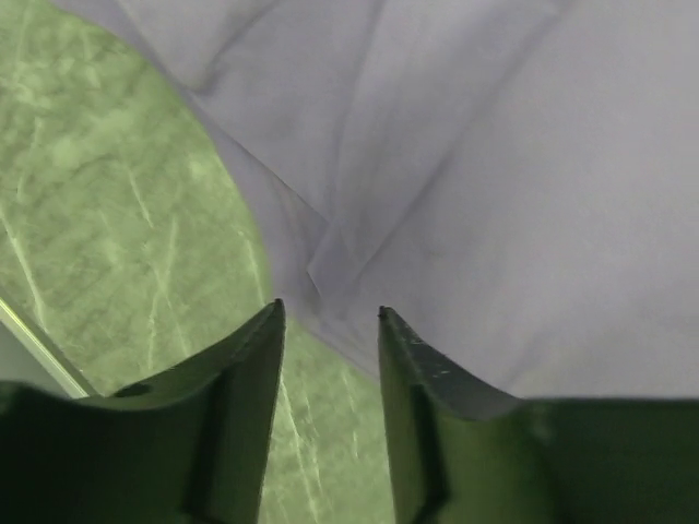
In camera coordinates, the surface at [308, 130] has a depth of 21.1 cm.
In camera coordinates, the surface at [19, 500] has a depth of 3.5 cm.
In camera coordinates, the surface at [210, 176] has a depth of 21.8 cm.
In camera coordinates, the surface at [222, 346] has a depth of 10.3 cm.
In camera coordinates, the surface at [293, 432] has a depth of 25.9 cm.
